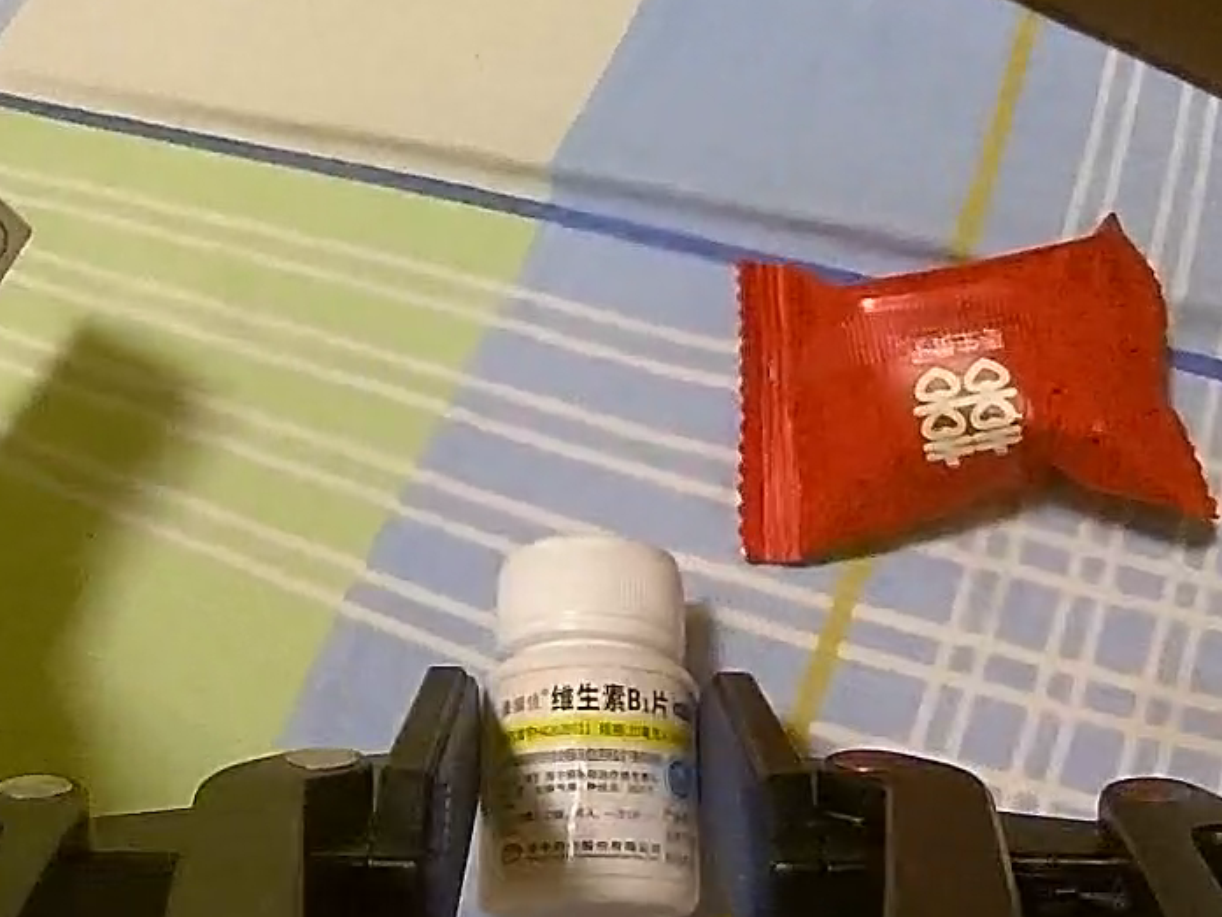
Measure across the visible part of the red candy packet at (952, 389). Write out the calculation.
Real size ≈ 6.2 cm
Edge pixels: (742, 411), (1164, 368)
Size in the image = sqrt((1164 - 742)^2 + (411 - 368)^2) = 424 px
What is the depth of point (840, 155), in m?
0.213
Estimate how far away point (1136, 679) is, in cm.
16.5
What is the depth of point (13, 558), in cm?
21.0
